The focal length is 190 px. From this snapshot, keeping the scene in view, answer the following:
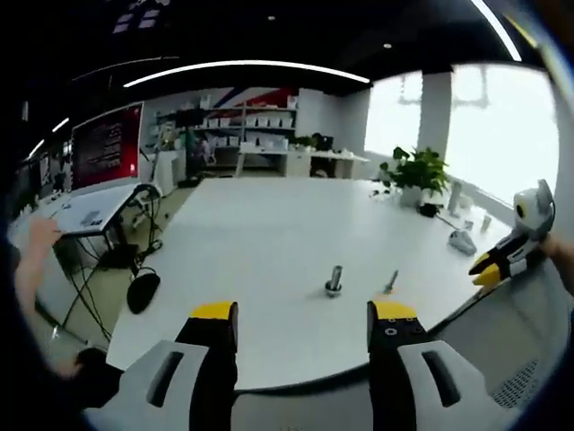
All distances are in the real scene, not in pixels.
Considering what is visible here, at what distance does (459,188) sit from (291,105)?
17.981ft

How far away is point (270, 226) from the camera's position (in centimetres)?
62.9

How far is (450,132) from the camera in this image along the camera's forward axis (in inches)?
79.40

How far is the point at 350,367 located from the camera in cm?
22.1

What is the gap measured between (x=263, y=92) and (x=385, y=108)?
11.621 feet

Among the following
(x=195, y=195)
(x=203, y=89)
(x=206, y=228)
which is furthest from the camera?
(x=203, y=89)

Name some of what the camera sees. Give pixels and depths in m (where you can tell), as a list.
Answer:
- short metal stud [334,280]: 0.373 m
- potted plant [418,171]: 0.893 m
- monitor [107,144]
- smaller bolt [391,282]: 0.367 m
- white table [270,242]: 0.541 m

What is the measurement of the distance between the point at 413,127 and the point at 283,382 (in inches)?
158.88

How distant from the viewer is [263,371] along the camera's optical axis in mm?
213

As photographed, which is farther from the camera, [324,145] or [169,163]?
[324,145]

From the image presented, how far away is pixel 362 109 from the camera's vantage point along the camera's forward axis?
14.579 feet

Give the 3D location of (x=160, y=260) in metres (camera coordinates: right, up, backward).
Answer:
(-0.371, -0.112, -0.401)

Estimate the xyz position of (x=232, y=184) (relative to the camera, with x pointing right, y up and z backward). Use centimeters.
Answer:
(-39.2, 20.6, -107.3)

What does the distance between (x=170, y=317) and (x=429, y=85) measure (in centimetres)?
412.4

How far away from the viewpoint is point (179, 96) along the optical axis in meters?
3.798

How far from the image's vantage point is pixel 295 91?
16.464ft

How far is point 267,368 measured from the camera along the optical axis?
0.219 metres

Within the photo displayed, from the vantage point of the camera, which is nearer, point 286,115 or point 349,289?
point 349,289
